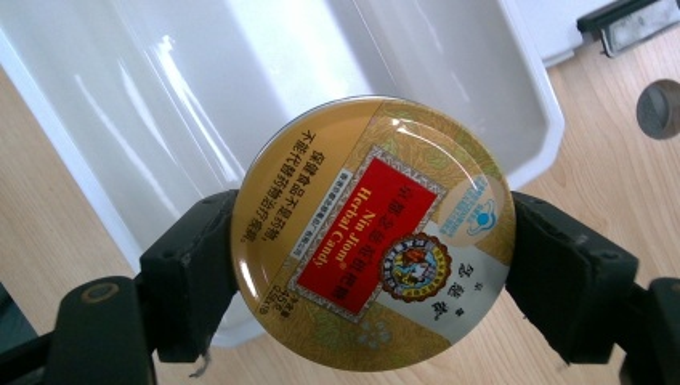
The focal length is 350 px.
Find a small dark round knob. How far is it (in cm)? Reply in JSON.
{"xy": [659, 109], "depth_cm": 28.3}
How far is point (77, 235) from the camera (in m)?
0.243
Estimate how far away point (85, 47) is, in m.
0.232
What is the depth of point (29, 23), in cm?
22.8
